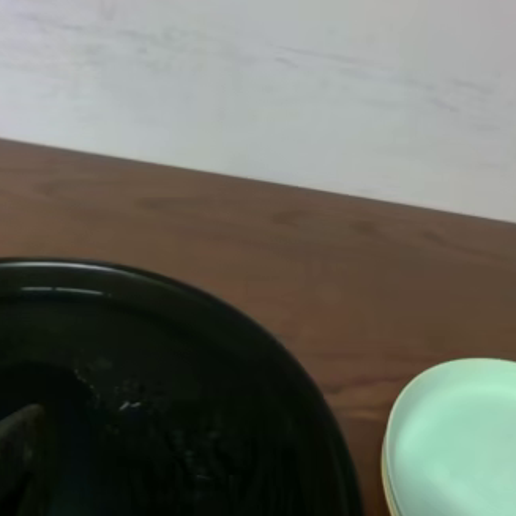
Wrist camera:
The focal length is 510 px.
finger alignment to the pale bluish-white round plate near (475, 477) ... Right: 10.4cm; down: 16.9cm.
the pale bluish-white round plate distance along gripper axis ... 14.2cm.
